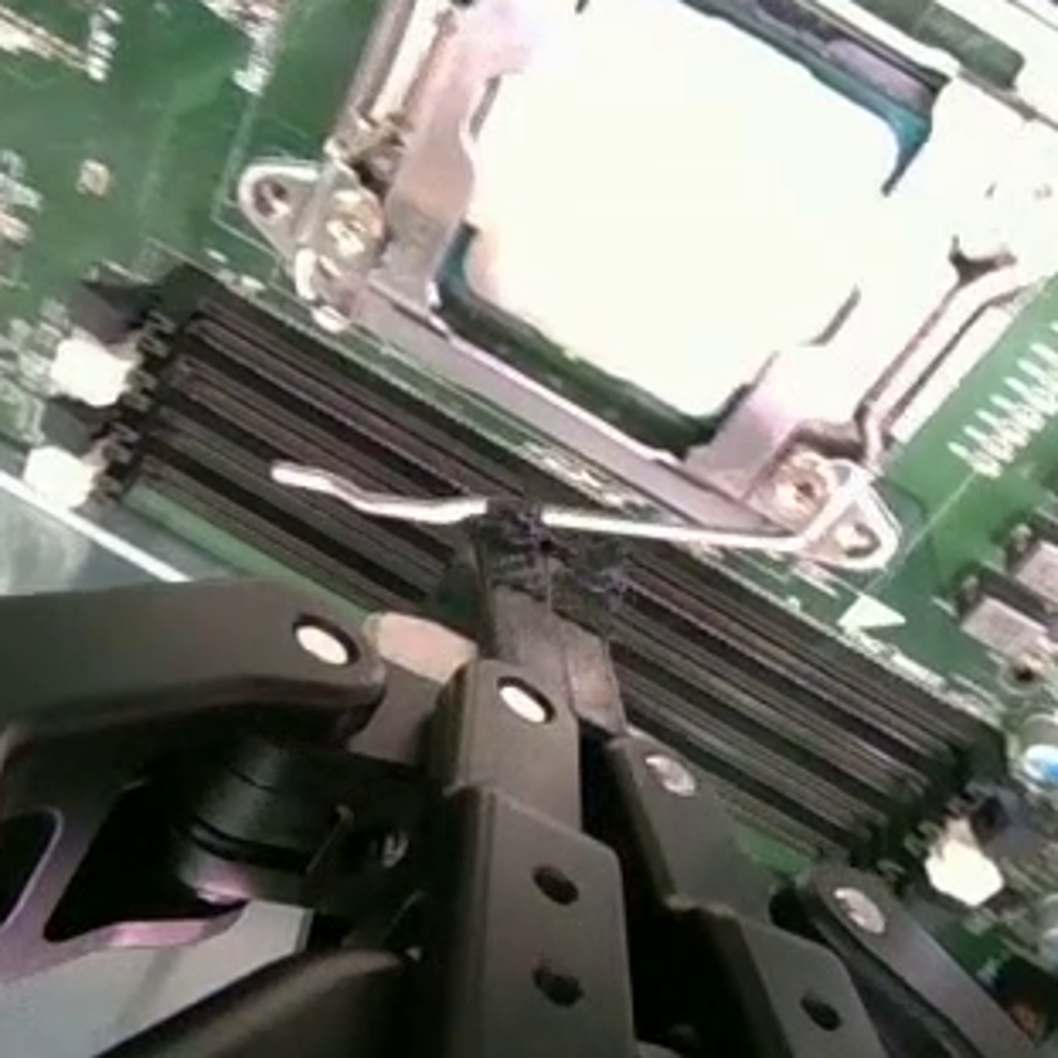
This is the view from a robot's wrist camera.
**Determine the physical width of the silvery square cpu. (in inches) A rough figure will do.**
2

**Find the depth of the silvery square cpu. (in inches) A rough figure will do.**
6

**What's the camera's distance to the silvery metal cpu cover? (in inches) A rough figure will do.**
7

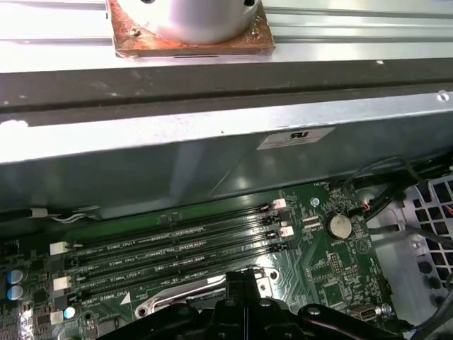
**Find the depth of the coin battery. (in inches) A rough figure will do.**
9

